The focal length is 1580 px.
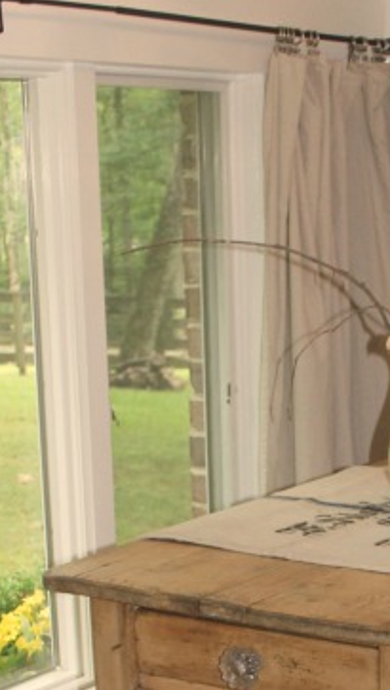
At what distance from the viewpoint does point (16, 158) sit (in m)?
3.40

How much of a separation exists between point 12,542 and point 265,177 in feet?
3.54

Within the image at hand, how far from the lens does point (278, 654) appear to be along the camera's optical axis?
2276mm

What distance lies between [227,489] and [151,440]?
316 mm

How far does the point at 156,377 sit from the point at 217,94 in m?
0.71

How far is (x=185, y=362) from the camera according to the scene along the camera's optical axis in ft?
12.7

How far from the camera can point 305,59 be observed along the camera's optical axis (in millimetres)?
3837

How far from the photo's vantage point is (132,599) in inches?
92.8

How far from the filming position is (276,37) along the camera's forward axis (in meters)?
3.88

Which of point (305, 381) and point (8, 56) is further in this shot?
point (305, 381)

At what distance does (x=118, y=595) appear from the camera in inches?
93.5

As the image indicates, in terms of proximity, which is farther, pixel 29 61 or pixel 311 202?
pixel 311 202

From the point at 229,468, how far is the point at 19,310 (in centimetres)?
80

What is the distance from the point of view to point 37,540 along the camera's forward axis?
3516 millimetres

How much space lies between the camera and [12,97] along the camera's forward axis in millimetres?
3390

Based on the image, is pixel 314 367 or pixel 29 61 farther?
pixel 314 367

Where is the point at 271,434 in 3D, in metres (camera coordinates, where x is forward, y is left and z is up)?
(3.82, -0.18, -0.22)

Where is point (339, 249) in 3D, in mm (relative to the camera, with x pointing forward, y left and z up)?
(3974, -361, 236)

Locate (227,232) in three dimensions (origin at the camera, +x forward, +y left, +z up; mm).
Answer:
(3938, -81, 273)

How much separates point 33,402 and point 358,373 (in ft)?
3.19

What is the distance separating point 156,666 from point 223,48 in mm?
1785
